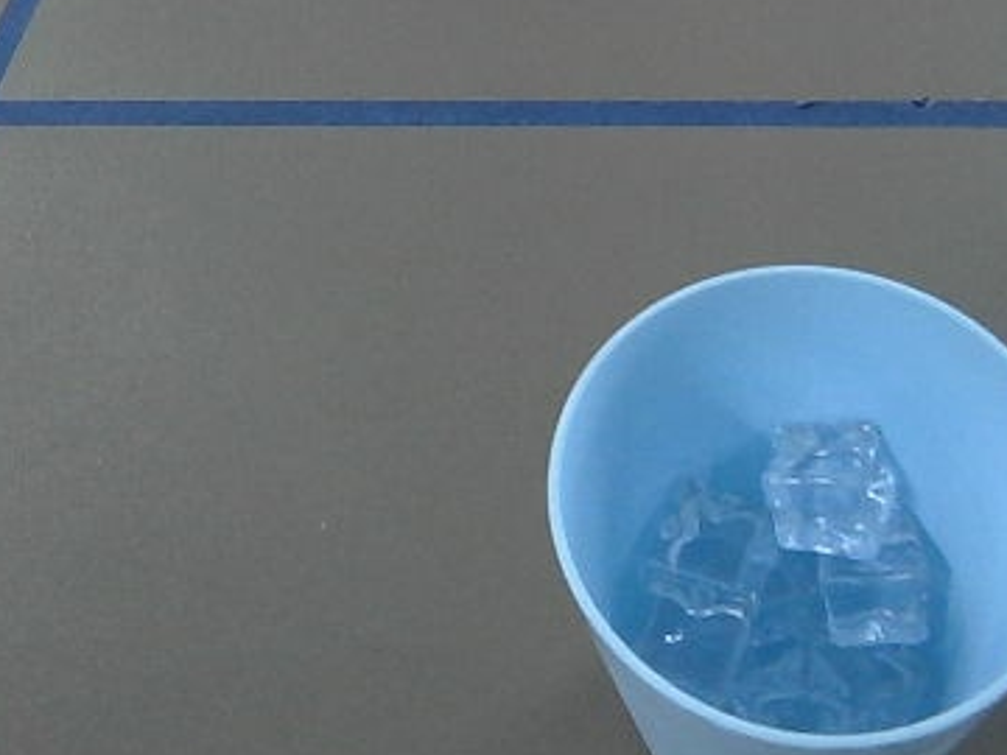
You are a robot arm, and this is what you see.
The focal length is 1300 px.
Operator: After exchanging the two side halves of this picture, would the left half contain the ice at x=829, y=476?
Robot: yes
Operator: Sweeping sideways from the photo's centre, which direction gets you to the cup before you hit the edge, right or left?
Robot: right
